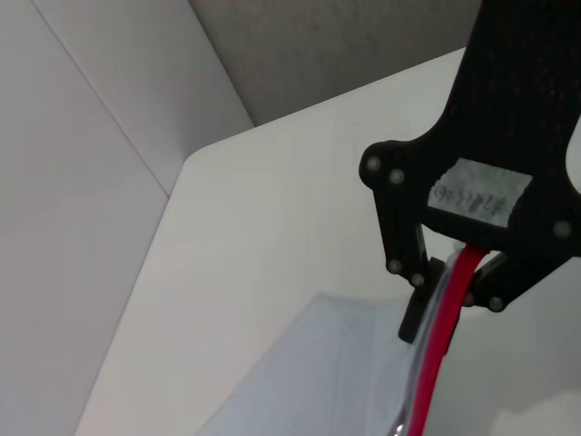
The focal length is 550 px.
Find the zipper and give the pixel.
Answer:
(440, 355)

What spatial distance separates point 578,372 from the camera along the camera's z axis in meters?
0.283
